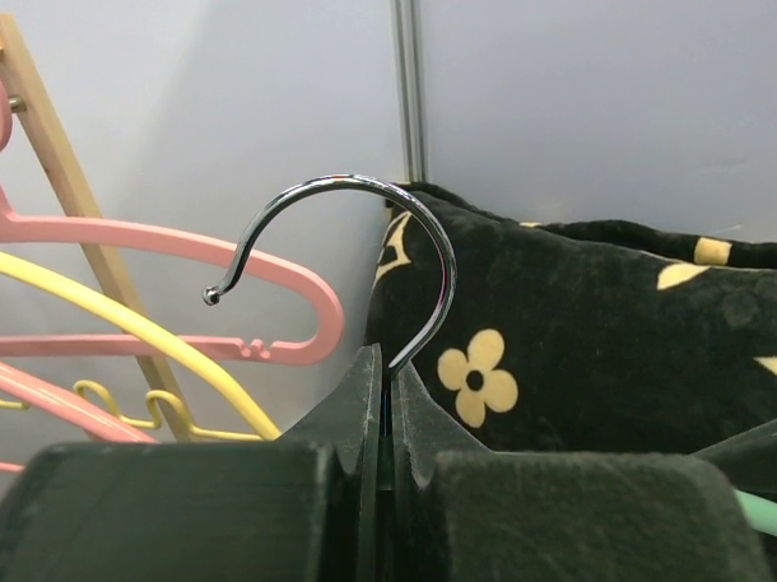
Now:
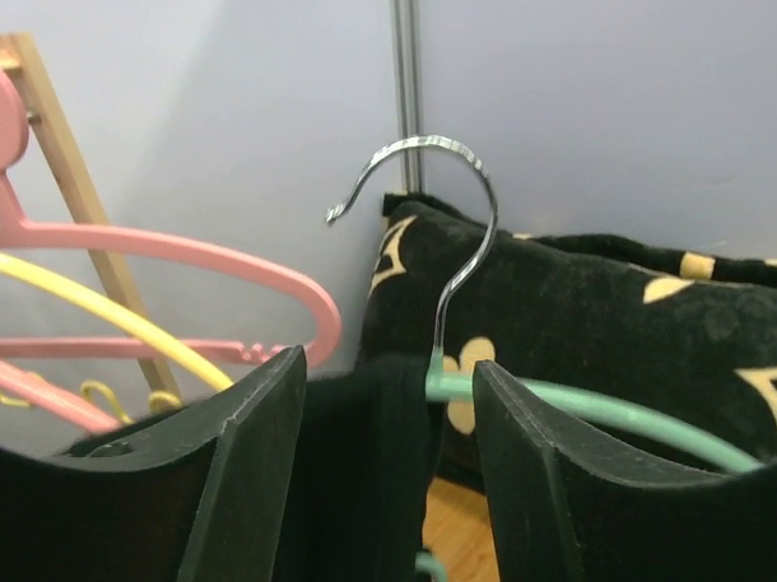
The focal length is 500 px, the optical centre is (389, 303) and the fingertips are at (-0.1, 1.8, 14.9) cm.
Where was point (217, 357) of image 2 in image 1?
[216, 353]
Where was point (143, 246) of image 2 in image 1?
[135, 238]
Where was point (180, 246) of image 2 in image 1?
[173, 238]
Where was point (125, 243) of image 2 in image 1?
[118, 236]
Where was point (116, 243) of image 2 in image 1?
[108, 236]
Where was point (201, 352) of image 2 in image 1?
[201, 348]
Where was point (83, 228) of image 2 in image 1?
[73, 221]
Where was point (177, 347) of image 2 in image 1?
[176, 343]
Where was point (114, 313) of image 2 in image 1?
[109, 310]
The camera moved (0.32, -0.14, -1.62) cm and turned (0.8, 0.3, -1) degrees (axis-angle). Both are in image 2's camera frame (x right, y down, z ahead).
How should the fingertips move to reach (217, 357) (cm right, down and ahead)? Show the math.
Match in image 1: (216, 353)
Lens distortion: small
With the camera's turn undone = (216, 353) rotated by (-0.8, -0.3, 1) degrees = (212, 357)
Shift in x = 212 - 217 = -5 px, too small to triangulate
Depth: about 36.4 cm
Right of the camera: about -12.7 cm
Down from the camera: about 3.9 cm
From the fingertips = (right, down, depth) - fingertips = (-12.7, 3.9, 36.4) - (-0.1, 1.8, 14.9) = (-12.6, 2.1, 21.5) cm
If I closed now, would that point be between the fingertips? no
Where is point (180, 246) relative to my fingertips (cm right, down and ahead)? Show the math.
Match in image 1: (173, 238)
Lens distortion: small
With the camera's turn undone = (173, 238) rotated by (-0.8, -0.3, 1) degrees = (171, 241)
Shift in x = 171 - 180 = -9 px, too small to triangulate
Depth: about 31.5 cm
Right of the camera: about -13.3 cm
Down from the camera: about -3.7 cm
From the fingertips = (right, down, depth) - fingertips = (-13.3, -3.7, 31.5) - (-0.1, 1.8, 14.9) = (-13.2, -5.5, 16.6) cm
If I closed now, would that point be between the fingertips? no
